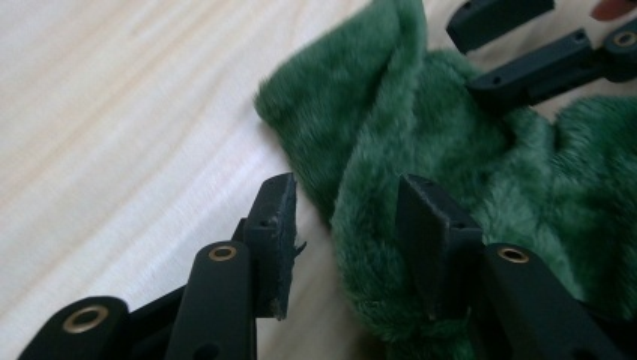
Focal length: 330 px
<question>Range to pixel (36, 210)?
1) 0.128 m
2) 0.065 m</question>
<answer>1) 0.128 m</answer>
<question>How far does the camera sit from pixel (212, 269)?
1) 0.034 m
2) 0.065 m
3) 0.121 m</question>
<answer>2) 0.065 m</answer>
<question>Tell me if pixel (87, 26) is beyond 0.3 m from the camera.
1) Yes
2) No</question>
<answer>2) No</answer>
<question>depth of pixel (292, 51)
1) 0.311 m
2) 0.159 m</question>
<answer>2) 0.159 m</answer>
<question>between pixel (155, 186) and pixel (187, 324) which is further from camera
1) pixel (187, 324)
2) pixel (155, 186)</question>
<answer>2) pixel (155, 186)</answer>
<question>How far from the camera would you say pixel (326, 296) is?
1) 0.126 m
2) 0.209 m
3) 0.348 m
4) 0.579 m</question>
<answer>1) 0.126 m</answer>
